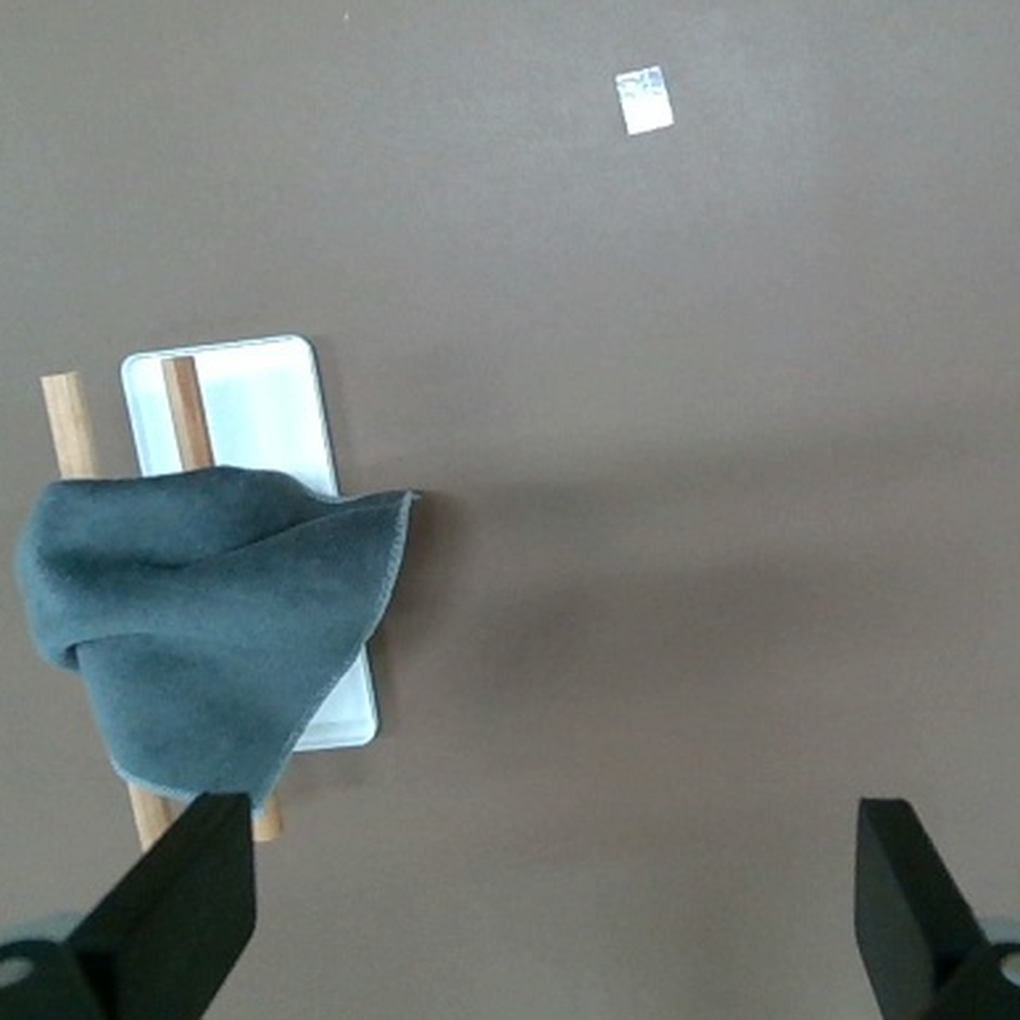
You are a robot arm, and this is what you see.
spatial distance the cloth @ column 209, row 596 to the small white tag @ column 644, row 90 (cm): 33
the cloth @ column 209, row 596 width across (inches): 6
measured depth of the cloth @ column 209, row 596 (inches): 18
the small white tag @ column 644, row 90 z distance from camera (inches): 21
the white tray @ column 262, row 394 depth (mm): 558
